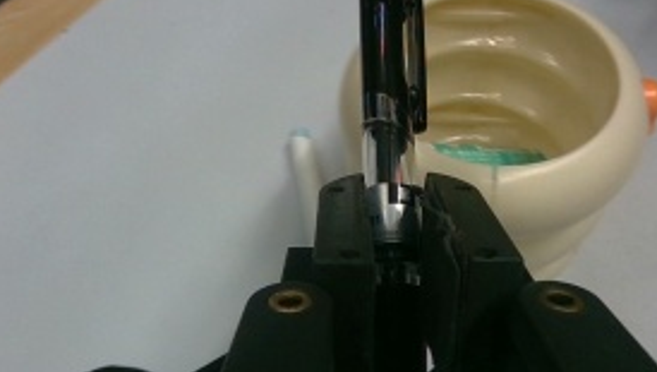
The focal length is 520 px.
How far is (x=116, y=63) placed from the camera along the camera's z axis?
1.099 ft

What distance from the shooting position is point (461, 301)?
7.6 cm

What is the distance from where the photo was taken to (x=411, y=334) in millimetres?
87

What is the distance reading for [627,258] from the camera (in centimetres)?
23.2

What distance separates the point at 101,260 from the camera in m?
0.26

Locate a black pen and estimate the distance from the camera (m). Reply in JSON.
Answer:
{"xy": [389, 70], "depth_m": 0.111}

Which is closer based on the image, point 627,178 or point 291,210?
point 627,178

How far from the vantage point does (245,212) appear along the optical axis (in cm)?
26.6

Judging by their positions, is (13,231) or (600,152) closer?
(600,152)

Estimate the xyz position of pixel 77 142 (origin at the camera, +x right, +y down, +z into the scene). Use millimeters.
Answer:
(-143, -25, 303)

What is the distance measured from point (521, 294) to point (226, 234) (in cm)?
20.4

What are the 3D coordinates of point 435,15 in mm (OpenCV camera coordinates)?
(41, -66, 201)

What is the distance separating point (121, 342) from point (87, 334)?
17 mm

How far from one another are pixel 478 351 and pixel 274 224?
19.1cm

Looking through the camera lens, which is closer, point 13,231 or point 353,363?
point 353,363

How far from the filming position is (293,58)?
320 mm

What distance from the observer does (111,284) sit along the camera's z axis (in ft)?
0.83
